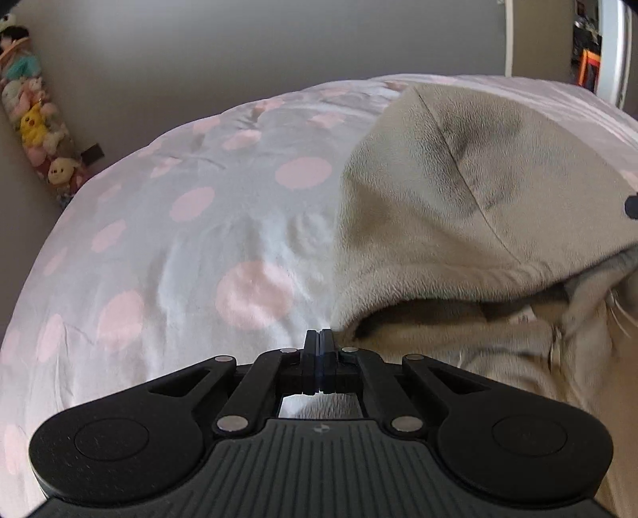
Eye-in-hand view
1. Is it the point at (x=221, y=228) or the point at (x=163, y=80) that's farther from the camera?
point at (x=163, y=80)
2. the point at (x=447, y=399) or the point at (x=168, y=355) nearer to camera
point at (x=447, y=399)
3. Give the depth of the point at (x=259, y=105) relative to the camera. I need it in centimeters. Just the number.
58.2
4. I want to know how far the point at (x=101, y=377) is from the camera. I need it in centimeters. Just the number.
21.1
